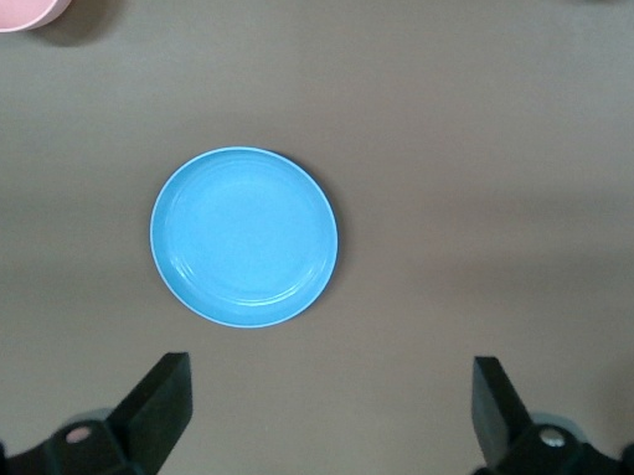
Operator: Work out how far the blue plate at (242, 238) is from the camera's viewpoint.
(A) 53 centimetres
(B) 102 centimetres
Robot: (A) 53 centimetres
Operator: Where does the blue plate at (242, 238) sit laterally compared with the fingertips?
(A) 12 centimetres right
(B) 12 centimetres left
Robot: (B) 12 centimetres left
